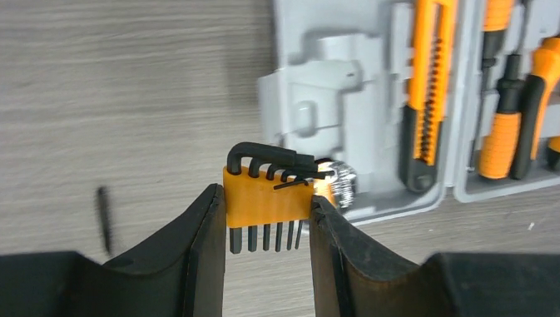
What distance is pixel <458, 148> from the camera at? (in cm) Approximately 26.5 centimetres.
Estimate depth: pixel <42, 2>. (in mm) Approximately 194 millimetres.
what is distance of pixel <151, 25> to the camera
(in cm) Approximately 21.0 centimetres.
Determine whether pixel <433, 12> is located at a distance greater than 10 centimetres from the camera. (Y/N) Y.
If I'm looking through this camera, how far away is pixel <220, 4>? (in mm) Approximately 214 millimetres.
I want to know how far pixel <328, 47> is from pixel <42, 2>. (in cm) Approximately 16.2 centimetres.
